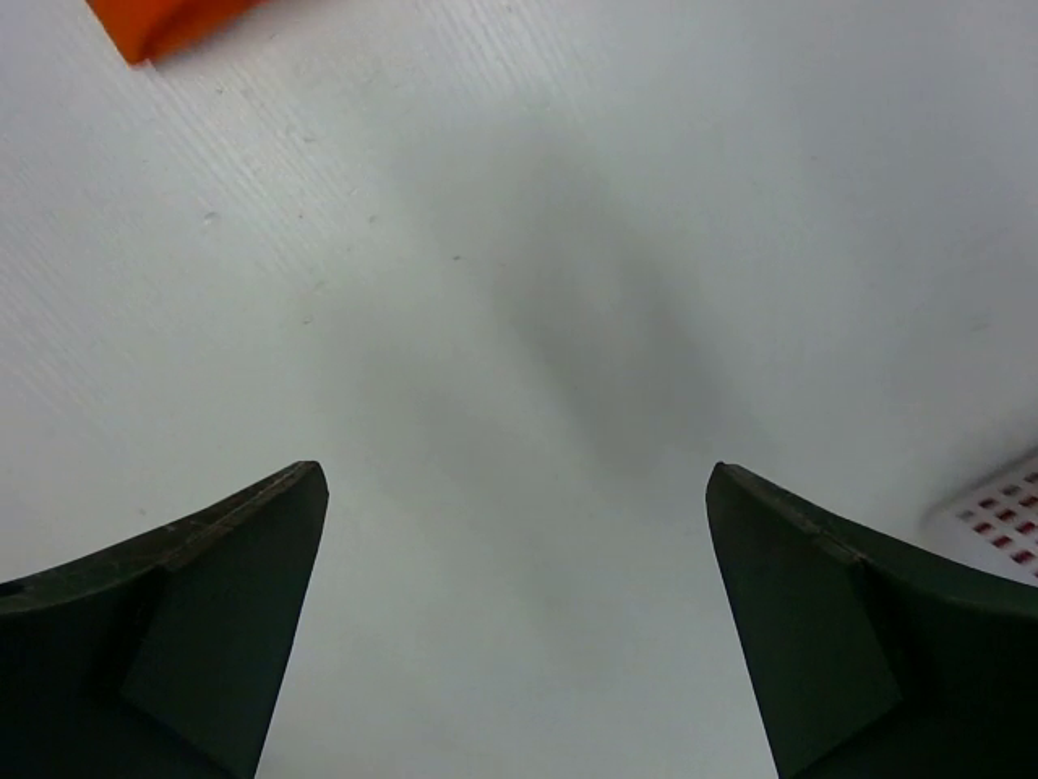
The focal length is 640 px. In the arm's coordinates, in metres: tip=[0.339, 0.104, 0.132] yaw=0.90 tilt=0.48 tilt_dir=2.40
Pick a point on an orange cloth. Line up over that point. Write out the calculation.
Orange cloth: pixel (146, 28)
Spot straight below the gripper: (505, 325)
Gap right in the image ≈ -0.120 m
Gap up in the image ≈ 0.110 m
Image right, in the arm's axes = (cos(yaw), sin(yaw)) = (cos(0.90), sin(0.90)) = (0.622, 0.783)
Image up, in the arm's axes = (-sin(yaw), cos(yaw)) = (-0.783, 0.622)
Move = gap right × image right + gap up × image up = -0.120 × (0.622, 0.783) + 0.110 × (-0.783, 0.622) = (-0.161, -0.026) m
Target = tip + move = (0.339, 0.104) + (-0.161, -0.026) = (0.178, 0.078) m
Distance to move = √((-0.161)² + (-0.026)²) = 0.163 m
Lined up to begin with (within 0.02 m)? 0.163 ≥ 0.02, so no
